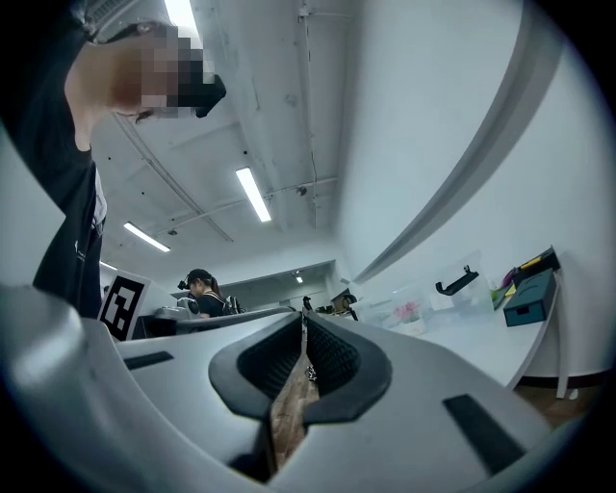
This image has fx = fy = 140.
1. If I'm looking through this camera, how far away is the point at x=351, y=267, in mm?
Depth: 3074 mm.
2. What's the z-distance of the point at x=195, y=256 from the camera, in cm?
Somewhere near 384.6 cm.
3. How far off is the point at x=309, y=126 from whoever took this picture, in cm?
156.5 cm or so.
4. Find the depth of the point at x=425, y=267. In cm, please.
Depth: 115.5 cm.
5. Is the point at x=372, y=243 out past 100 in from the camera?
no
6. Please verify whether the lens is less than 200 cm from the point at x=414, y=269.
yes
